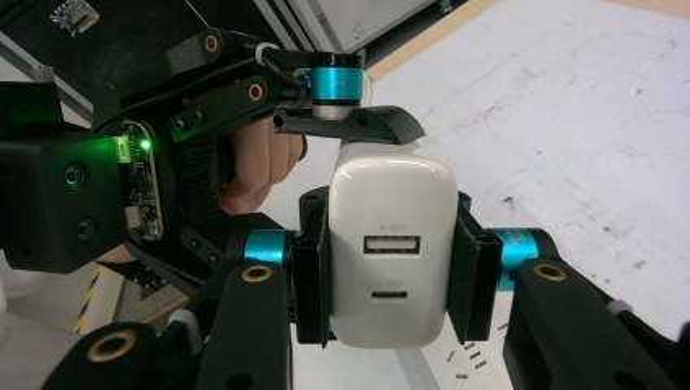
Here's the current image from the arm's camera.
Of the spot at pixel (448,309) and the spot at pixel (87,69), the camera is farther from the spot at pixel (87,69).
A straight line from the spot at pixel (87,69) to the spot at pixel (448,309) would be 2166 mm long.
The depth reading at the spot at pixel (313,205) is 95 mm.
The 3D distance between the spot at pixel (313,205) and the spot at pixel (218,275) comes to 30 mm.
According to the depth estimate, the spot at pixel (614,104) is 321 mm from the camera.
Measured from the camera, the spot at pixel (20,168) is 106 mm away.
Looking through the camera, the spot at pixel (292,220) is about 439 mm away.
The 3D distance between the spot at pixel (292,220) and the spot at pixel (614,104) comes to 352 mm.
